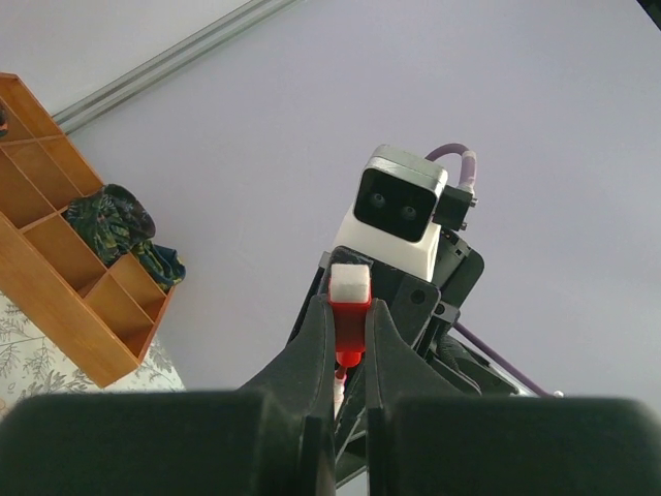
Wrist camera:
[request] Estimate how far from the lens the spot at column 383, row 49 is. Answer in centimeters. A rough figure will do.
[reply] Estimated at 76 centimeters.
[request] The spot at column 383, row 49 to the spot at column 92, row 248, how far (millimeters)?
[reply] It comes to 551 millimeters.
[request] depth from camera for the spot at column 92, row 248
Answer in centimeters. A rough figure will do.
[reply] Depth: 53 centimeters.
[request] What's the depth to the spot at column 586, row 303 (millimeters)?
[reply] I'd estimate 672 millimeters.
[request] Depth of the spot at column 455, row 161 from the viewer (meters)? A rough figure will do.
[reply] It's roughly 0.72 meters from the lens.
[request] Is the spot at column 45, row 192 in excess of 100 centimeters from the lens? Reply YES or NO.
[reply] NO
